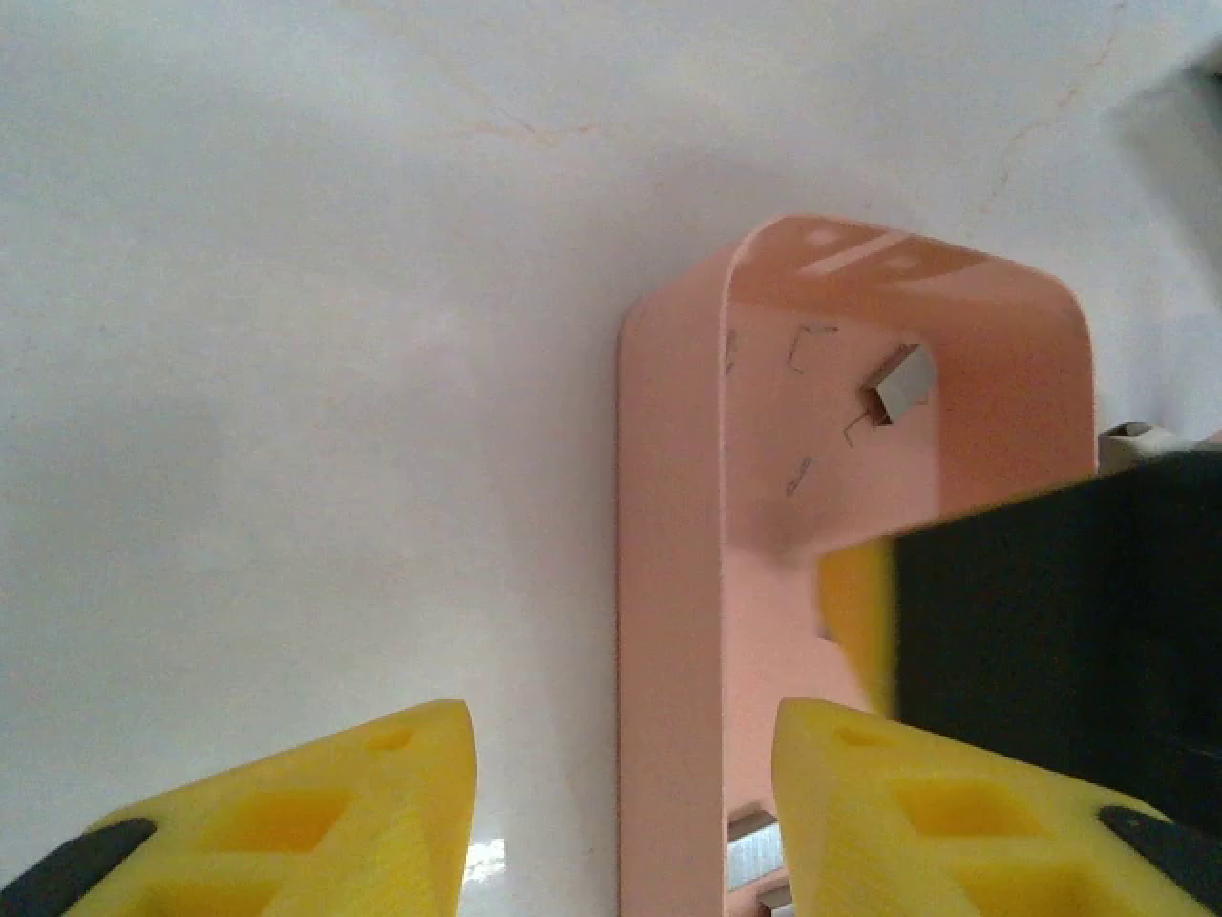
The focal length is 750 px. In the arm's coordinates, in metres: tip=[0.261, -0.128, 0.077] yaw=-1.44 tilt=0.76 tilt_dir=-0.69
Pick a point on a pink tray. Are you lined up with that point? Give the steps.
Pink tray: pixel (757, 467)
Going straight down, the gripper lands at: (441, 651)
Offset right in the image: about 0.081 m
Offset up in the image: about 0.036 m
Image right, in the arm's axes = (cos(yaw), sin(yaw)) = (cos(-1.44), sin(-1.44)) = (0.130, -0.991)
Image up, in the arm's axes = (-sin(yaw), cos(yaw)) = (0.991, 0.130)
Move = offset right * image right + offset up * image up = 0.081 * (0.130, -0.991) + 0.036 * (0.991, 0.130) = (0.046, -0.076) m
Target = tip + move = (0.261, -0.128) + (0.046, -0.076) = (0.307, -0.204) m
Distance to move = sqrt(0.046^2 + (-0.076)^2) = 0.089 m
Lined up (within 0.02 m)? 0.089 >= 0.02, so no
